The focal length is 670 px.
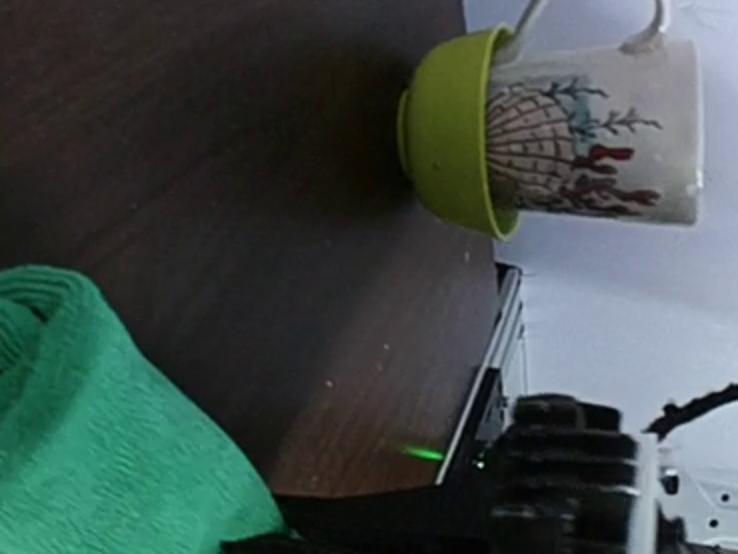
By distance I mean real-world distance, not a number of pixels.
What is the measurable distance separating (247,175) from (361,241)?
97 millimetres

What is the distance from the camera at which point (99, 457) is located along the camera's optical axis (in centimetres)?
12.4

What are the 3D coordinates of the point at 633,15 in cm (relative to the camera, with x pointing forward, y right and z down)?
(44.9, 19.7, -19.3)

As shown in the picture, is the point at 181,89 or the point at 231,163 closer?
the point at 181,89

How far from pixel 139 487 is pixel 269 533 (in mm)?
58

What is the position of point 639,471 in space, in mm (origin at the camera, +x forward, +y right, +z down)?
(109, 47, 34)

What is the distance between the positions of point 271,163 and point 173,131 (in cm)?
5.4

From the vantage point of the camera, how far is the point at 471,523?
0.582ft

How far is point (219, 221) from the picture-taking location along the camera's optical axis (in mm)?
208

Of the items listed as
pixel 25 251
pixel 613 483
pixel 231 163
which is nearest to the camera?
pixel 613 483

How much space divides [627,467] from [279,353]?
15.9cm

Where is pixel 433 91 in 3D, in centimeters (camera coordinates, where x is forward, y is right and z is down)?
(30.7, 3.0, -8.7)

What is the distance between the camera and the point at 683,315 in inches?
22.78

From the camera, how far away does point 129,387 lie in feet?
0.427

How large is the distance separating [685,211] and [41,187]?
26.2 cm

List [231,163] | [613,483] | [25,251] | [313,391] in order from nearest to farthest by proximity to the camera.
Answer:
[613,483] → [25,251] → [231,163] → [313,391]

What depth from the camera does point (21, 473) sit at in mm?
105

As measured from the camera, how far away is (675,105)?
0.263 m

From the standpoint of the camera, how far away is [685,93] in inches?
10.32

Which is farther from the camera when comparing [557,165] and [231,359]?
[557,165]

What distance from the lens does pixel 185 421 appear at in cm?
14.9

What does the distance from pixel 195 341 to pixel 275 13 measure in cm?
11.7

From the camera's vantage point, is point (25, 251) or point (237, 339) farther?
point (237, 339)
